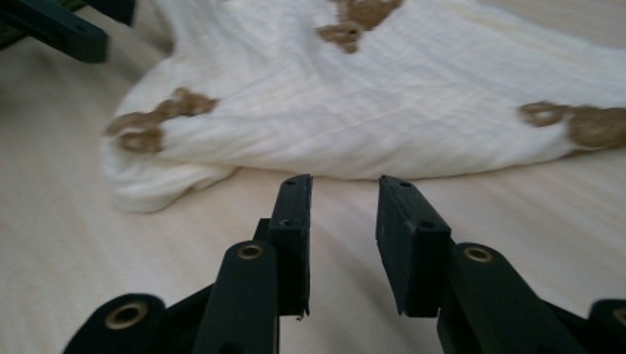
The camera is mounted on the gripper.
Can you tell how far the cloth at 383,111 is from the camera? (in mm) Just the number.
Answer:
174
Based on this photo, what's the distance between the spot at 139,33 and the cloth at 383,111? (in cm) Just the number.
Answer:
20.6
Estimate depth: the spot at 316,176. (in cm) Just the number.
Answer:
16.0
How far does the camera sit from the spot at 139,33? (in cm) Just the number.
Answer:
25.1
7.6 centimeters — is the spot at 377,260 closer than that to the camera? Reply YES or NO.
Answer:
NO.
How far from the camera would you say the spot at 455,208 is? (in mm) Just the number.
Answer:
141
